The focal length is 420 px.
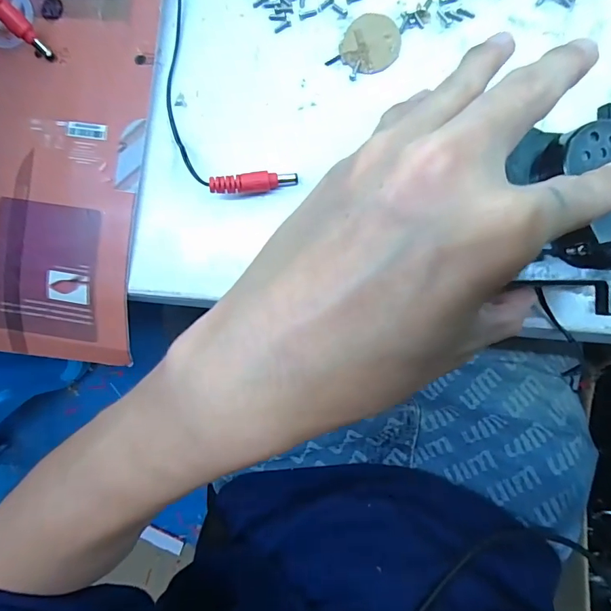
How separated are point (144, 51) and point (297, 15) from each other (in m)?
0.08

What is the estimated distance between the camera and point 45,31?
0.760 ft

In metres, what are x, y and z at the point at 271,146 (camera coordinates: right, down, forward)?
(-0.018, -0.082, 0.217)

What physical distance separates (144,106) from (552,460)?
1.366 feet

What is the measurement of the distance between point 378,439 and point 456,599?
134 millimetres

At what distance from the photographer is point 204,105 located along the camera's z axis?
0.23 metres

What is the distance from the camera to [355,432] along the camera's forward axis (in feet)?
1.26

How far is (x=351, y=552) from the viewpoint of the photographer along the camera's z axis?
33.6cm

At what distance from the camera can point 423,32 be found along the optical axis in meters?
0.21

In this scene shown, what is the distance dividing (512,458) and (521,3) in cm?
34.1

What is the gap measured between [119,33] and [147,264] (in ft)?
0.41

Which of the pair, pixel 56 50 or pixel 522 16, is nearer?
pixel 522 16

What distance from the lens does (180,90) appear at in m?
0.23

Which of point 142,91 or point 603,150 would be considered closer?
point 603,150

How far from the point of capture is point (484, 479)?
388 millimetres

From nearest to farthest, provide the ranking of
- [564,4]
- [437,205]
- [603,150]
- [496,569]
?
1. [437,205]
2. [603,150]
3. [564,4]
4. [496,569]

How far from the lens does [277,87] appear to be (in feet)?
0.72

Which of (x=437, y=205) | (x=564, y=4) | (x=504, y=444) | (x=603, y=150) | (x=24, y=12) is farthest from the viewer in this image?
(x=504, y=444)

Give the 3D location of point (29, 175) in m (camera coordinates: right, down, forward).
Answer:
(-0.155, -0.073, 0.234)

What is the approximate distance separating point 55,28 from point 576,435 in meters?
0.49

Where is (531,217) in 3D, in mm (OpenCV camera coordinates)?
(52, -21, 99)

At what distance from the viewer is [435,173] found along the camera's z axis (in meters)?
0.10

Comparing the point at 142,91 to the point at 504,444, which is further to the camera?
the point at 504,444
